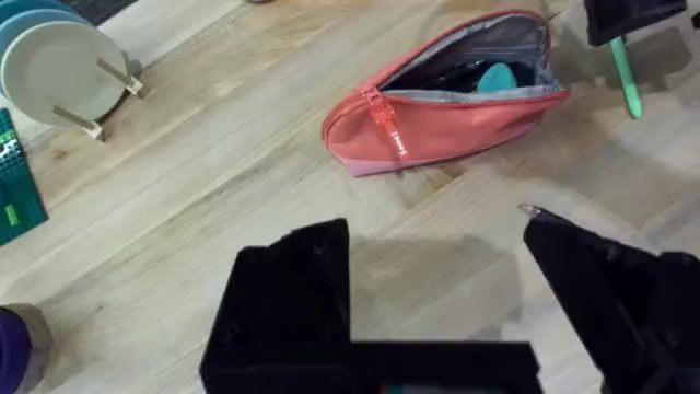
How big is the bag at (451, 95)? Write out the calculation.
Actual size ~ 22.9 cm
Edge pixels: (326, 146), (547, 57)
Apparent size = sqrt((547 - 326)**2 + (146 - 57)**2) = 238 px
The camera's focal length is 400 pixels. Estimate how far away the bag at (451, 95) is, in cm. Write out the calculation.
Distance = focal length * actual size / apparent size = 400 * 22.9 / 238 = 38.5 cm
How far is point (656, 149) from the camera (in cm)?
40.0
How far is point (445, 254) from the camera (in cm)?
40.6
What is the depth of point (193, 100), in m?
0.469
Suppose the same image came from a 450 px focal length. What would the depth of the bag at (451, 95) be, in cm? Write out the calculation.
Distance = focal length * actual size / apparent size = 450 * 22.9 / 238 = 43.3 cm
